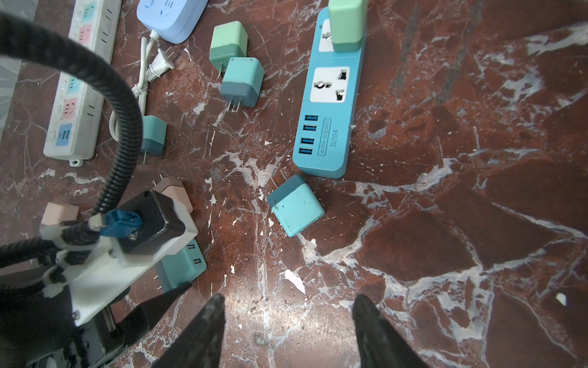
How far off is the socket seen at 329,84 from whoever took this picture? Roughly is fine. 20 cm
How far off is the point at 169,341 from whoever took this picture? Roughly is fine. 25 cm
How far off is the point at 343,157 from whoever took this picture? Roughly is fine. 19 cm
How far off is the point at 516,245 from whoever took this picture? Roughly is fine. 16 cm
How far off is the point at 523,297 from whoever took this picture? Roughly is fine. 16 cm
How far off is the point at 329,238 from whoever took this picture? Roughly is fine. 21 cm
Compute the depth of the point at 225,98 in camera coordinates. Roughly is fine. 26 cm
